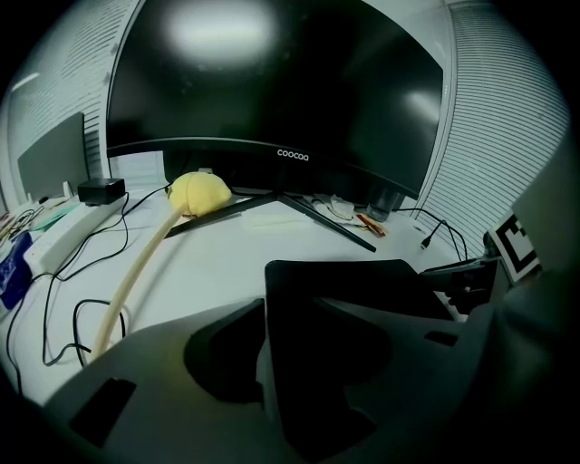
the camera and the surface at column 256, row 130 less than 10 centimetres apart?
No
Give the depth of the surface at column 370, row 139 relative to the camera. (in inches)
6.5 inches from the camera.
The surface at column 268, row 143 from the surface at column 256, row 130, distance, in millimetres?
My estimate is 23 millimetres.
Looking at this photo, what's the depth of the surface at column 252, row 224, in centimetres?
It's 20.5 centimetres away.
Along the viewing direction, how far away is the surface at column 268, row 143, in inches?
I'd estimate 6.0 inches.
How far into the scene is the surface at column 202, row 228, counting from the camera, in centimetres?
17.0 centimetres from the camera.
